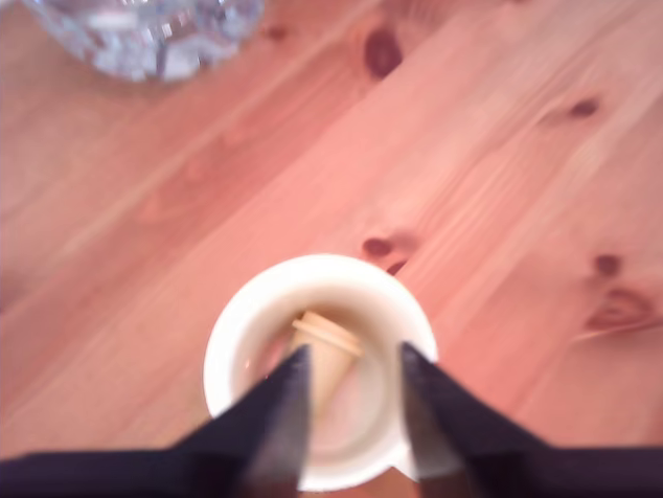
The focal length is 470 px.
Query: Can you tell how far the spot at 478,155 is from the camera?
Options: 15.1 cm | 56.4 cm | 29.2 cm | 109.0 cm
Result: 29.2 cm
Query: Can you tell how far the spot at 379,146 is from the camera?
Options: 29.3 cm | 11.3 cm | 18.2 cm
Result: 29.3 cm
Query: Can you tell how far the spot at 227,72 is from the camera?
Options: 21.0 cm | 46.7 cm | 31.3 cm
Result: 31.3 cm
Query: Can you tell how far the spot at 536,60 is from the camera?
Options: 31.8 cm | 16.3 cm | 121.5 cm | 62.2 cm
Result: 31.8 cm
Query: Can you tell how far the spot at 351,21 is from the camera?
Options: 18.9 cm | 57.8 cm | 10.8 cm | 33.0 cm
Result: 33.0 cm
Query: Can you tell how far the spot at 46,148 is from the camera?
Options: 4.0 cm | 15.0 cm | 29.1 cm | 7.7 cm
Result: 29.1 cm
